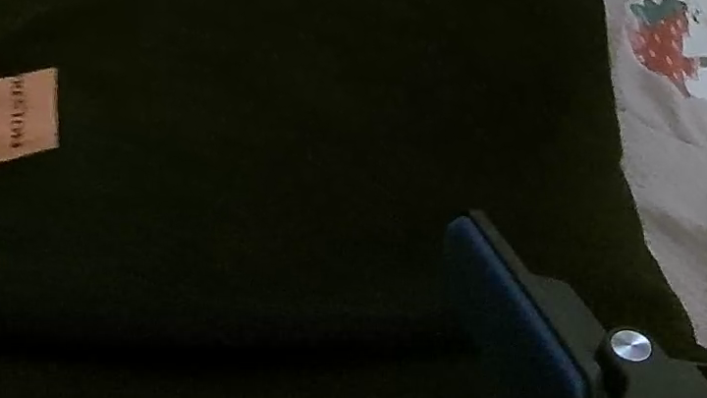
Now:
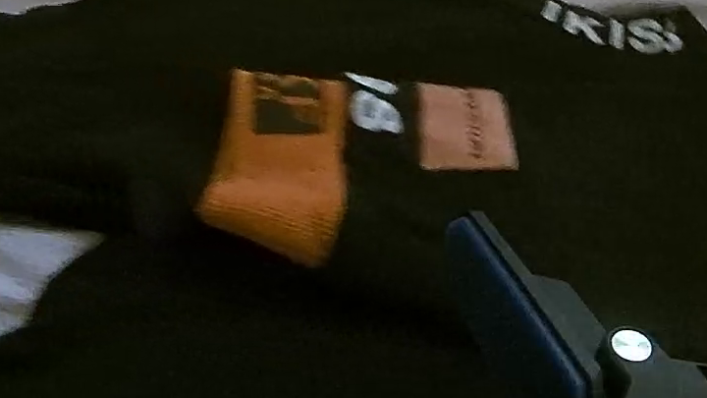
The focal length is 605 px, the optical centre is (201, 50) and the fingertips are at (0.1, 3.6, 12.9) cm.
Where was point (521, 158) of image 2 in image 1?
[62, 135]
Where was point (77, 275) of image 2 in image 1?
out of view
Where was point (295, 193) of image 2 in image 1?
out of view
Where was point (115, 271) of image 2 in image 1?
out of view
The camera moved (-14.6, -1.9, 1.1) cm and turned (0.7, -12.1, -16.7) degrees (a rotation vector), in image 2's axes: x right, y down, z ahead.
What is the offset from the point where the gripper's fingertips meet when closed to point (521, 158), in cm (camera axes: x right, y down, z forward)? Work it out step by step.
Same point in image 1: (62, 135)
Lens distortion: too large to triangulate
Depth ≈ 22.8 cm
Right of the camera ≈ 13.6 cm
Down from the camera ≈ 4.6 cm
Offset = (right, down, depth) − fingertips = (13.6, 4.6, 22.8) − (0.1, 3.6, 12.9) = (13.5, 1.0, 9.9) cm
Is that point where the fingertips would close? no
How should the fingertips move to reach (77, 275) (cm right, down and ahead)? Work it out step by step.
Same point in image 1: out of view, so can't triangulate
Depth ≈ 19.9 cm
Right of the camera ≈ -4.4 cm
Down from the camera ≈ 7.9 cm
Offset = (right, down, depth) − fingertips = (-4.4, 7.9, 19.9) − (0.1, 3.6, 12.9) = (-4.5, 4.3, 7.0) cm
Is that point where the fingertips would close? no
